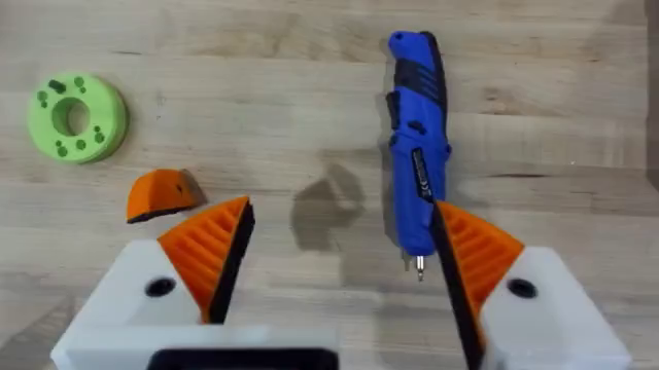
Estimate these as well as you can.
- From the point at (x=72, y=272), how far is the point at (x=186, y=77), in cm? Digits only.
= 23.2
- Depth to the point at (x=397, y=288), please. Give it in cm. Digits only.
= 37.4
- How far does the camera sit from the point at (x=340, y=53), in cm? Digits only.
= 37.3
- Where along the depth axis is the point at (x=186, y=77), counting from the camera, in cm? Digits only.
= 37.9
